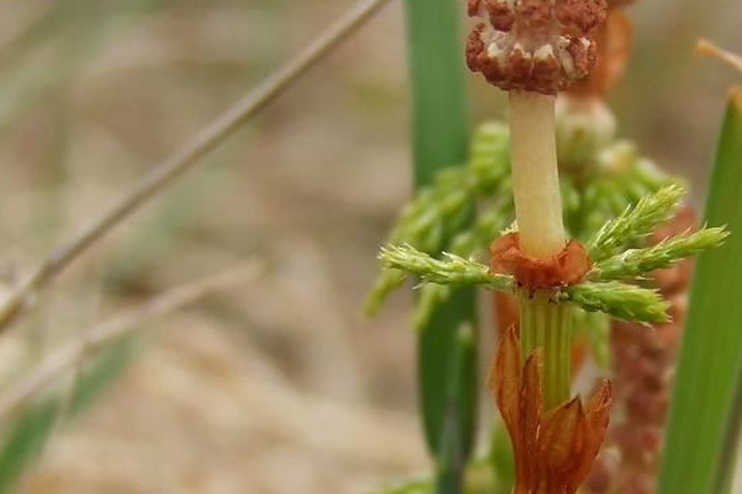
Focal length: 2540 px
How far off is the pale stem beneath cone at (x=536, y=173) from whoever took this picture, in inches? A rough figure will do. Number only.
7
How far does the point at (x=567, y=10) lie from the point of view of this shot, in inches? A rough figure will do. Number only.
7
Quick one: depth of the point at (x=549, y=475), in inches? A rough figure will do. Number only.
7
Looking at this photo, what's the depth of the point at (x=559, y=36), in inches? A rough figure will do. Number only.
7
